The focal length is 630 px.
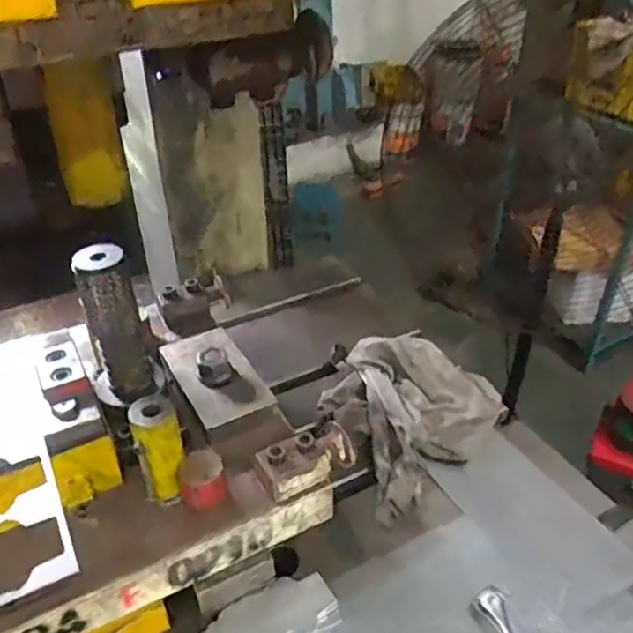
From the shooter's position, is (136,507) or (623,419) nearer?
(136,507)

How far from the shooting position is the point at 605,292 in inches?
96.99

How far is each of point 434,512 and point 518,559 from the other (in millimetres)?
102

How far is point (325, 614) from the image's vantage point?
1.934 feet

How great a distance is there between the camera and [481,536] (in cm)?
71.2

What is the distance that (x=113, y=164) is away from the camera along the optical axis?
41.1 cm

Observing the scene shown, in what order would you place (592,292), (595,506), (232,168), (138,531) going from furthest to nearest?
(592,292) → (232,168) → (595,506) → (138,531)

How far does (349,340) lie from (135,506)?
20.93 inches

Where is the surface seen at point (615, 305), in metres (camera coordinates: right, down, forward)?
(1.176, -0.043, 2.490)

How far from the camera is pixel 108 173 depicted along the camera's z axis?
16.25 inches

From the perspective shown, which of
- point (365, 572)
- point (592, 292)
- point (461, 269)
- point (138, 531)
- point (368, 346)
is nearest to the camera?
point (138, 531)

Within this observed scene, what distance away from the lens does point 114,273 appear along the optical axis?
0.57m

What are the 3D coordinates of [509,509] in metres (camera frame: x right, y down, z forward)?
(0.225, 0.225, 0.739)

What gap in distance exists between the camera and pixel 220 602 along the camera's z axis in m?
0.59

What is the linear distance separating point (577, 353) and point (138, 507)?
8.127ft

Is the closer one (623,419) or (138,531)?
(138,531)

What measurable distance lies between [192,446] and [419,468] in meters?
0.29

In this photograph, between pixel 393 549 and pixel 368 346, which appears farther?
pixel 368 346

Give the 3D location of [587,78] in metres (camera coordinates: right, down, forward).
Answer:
(0.988, -0.866, 2.310)

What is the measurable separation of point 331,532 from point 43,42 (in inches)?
21.41

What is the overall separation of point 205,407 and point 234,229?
1.760 feet

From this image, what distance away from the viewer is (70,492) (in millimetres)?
577

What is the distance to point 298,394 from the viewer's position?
0.88 m
